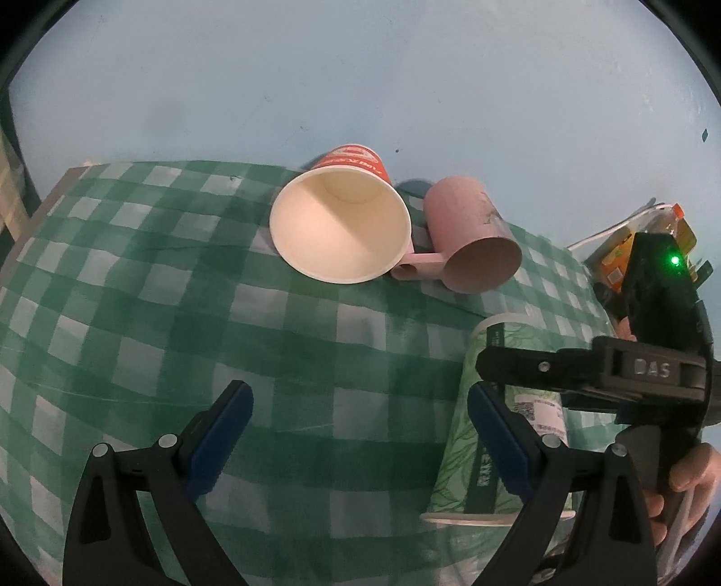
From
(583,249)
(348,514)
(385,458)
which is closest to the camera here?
(348,514)

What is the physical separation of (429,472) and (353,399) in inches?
2.77

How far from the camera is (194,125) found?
0.200 m

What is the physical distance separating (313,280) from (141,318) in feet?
0.412

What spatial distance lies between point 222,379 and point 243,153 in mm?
228

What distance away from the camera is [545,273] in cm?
33.8

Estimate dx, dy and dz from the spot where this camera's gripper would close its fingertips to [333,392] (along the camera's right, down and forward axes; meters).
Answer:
(-0.014, 0.018, 0.029)

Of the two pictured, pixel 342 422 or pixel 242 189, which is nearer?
pixel 342 422

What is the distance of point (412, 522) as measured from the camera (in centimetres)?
12.7

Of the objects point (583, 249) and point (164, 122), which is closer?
point (164, 122)

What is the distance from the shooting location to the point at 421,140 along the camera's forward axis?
0.250m

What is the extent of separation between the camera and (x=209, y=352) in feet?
0.478

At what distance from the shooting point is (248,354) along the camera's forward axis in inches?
6.05

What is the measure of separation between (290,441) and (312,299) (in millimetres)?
96

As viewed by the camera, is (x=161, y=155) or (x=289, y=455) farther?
(x=161, y=155)

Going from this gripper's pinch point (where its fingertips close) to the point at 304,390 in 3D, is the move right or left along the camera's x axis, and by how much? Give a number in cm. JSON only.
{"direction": "left", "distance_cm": 3.1}

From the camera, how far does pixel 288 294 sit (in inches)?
7.31

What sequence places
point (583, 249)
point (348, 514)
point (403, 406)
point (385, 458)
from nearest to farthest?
point (348, 514)
point (385, 458)
point (403, 406)
point (583, 249)

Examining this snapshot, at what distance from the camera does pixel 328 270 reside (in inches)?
7.89

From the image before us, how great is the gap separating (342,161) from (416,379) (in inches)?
6.06

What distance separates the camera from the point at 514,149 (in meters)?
0.252

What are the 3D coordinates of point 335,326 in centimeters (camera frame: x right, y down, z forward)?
(-1.5, 1.5, 18.5)

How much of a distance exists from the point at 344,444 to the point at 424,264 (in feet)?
0.469

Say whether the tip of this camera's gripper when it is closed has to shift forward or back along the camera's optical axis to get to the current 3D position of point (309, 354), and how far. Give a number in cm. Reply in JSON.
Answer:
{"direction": "forward", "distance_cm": 3.7}

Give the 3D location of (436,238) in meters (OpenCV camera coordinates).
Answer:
(0.068, -0.056, 0.228)

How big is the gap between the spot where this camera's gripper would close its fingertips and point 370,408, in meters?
0.044

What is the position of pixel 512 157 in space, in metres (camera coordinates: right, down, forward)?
(0.186, -0.177, 0.261)
